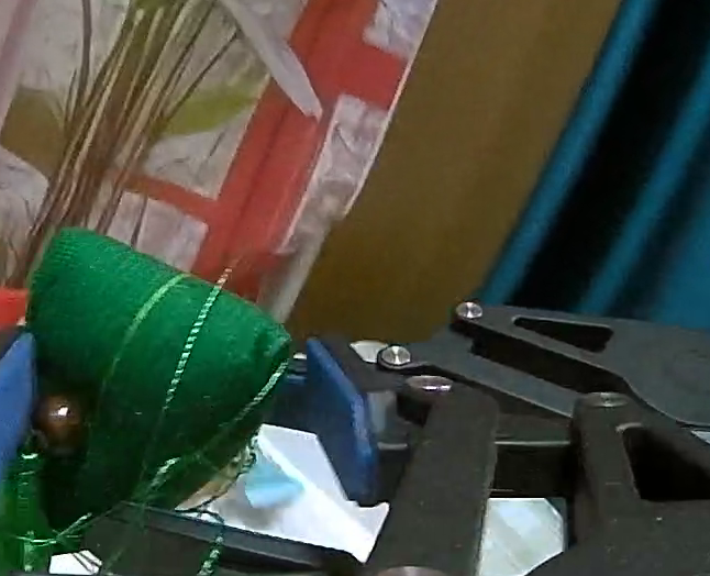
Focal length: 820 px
> Please report the distance between the lens and the point at (x=454, y=400).
0.105m
> Depth reading at the point at (x=555, y=180)?
0.830m
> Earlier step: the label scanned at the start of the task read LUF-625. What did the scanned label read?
LUF-625
> Of the point at (x=244, y=259) and the point at (x=12, y=175), which has the smaller depth?
the point at (x=12, y=175)
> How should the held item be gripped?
Grip it gently but firmly, since it looks soft, and keep its loose cords clear of the gripper's joints.
> Where along the depth axis is the green fabric pouch at (x=157, y=344), counting from the camera?
0.133m
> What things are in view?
Green fabric item with cords, brown bead, gripper, curtain, patterned backdrop
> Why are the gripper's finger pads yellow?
The finger pads aren't yellow; they're blue.
